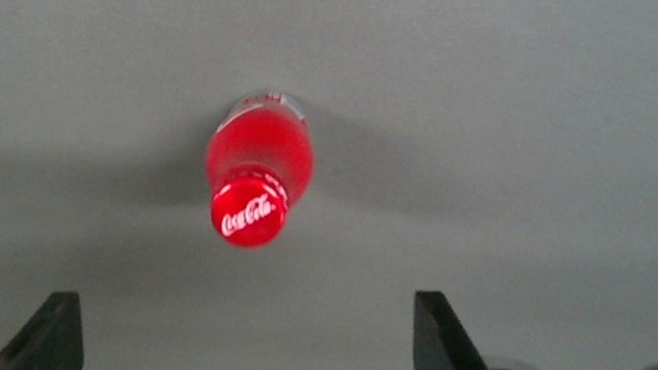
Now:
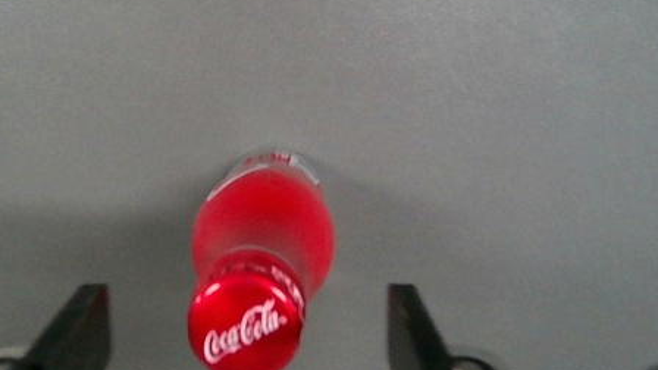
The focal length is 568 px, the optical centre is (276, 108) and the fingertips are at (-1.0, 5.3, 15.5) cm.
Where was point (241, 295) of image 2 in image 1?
[245, 192]
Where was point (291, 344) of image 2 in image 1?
[279, 224]
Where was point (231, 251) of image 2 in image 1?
[237, 165]
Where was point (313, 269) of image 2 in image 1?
[295, 181]
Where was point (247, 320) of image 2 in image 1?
[250, 207]
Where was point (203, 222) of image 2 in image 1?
[214, 147]
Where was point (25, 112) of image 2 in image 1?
[59, 62]
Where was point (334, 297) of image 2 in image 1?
[316, 209]
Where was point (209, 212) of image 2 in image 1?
[218, 140]
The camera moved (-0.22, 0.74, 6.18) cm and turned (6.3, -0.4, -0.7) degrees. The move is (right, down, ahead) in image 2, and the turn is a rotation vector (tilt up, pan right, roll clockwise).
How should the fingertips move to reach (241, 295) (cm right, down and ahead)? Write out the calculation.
Same point in image 1: (245, 192)
Lens distortion: small
With the camera's turn undone = (245, 192) rotated by (-6.3, 0.4, 0.7) degrees = (247, 257)
Shift in y = 257 − 295 = -38 px
Pixels from centre = 257 − 108 = 149 px
Depth = (focal length × move down − pixels from centre × move ahead) / shift = (568 × 0.74 − 149 × 6.18) / (-38) = (420.32 − 920.82) / (-38) = -500.5 / (-38) = 13.2 cm
Right of the camera = (x − centre x) × depth / focal length = (241 − 276) × 13.2 / 568 = -0.8 cm
Down from the camera = (y − centre y) × depth / focal length = (295 − 108) × 13.2 / 568 = 4.3 cm
From the fingertips = (right, down, depth) − fingertips = (-0.8, 4.3, 13.2) − (-1.0, 5.3, 15.5) = (0.2, -1.0, -2.3) cm
If I closed now, would that point be between the fingertips? maybe
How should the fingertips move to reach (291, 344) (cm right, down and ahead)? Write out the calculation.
Same point in image 1: (279, 224)
Lens distortion: small
With the camera's turn undone = (279, 224) rotated by (-6.3, 0.4, 0.7) degrees = (281, 291)
Shift in y = 291 − 344 = -53 px
Pixels from centre = 291 − 108 = 183 px
Depth = (focal length × move down − pixels from centre × move ahead) / shift = (568 × 0.74 − 183 × 6.18) / (-53) = (420.32 − 1130.94) / (-53) = -710.62 / (-53) = 13.4 cm
Right of the camera = (x − centre x) × depth / focal length = (291 − 276) × 13.4 / 568 = 0.4 cm
Down from the camera = (y − centre y) × depth / focal length = (344 − 108) × 13.4 / 568 = 5.6 cm
From the fingertips = (right, down, depth) − fingertips = (0.4, 5.6, 13.4) − (-1.0, 5.3, 15.5) = (1.4, 0.3, -2.1) cm
If I closed now, would that point be between the fingertips? yes
